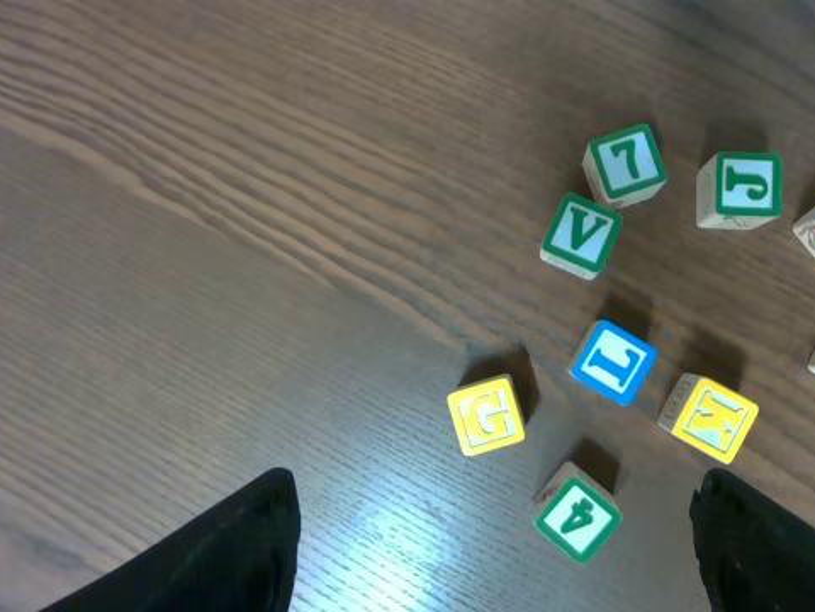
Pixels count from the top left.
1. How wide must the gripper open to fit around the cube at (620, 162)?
35 millimetres
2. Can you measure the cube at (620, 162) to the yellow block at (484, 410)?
132 millimetres
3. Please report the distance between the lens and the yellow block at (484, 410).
255 millimetres
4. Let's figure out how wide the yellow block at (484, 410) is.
30 millimetres
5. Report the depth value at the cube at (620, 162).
258 millimetres
